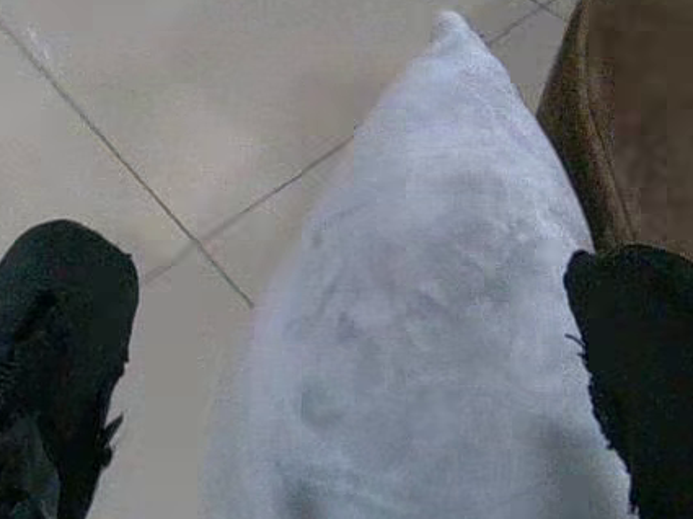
Which is closer: the surface at (413, 160), the pillow at (431, 359)?
=> The pillow at (431, 359).
what is distance between the pillow at (431, 359) and the surface at (80, 363)
A rough figure will do.
=> About 111 mm.
What's the distance from my viewpoint to the surface at (31, 416)? A rough figure will do.
=> About 66 mm.
Check: the surface at (643, 54) nearer than 100 mm to camera? Write 1 for yes and 0 for no.
=> 0
Give me the depth of the surface at (129, 278). A rough figure will do.
=> About 101 mm.
Say the depth of the surface at (80, 363). A rough figure will do.
=> About 77 mm.
